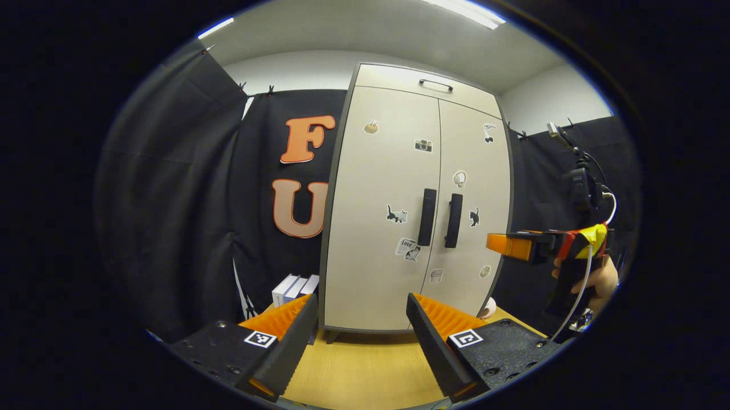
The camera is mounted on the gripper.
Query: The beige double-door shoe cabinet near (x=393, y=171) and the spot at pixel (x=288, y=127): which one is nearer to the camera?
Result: the beige double-door shoe cabinet near (x=393, y=171)
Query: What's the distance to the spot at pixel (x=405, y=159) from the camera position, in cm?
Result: 43.5 centimetres or so.
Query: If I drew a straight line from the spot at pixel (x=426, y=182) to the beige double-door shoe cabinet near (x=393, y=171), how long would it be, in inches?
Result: Estimated: 3.5 inches.
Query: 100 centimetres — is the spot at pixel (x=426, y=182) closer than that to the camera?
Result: Yes
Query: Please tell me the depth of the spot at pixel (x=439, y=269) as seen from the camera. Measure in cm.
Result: The camera is 43.5 centimetres from the spot at pixel (x=439, y=269).
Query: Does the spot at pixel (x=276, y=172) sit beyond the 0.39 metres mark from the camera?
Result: Yes
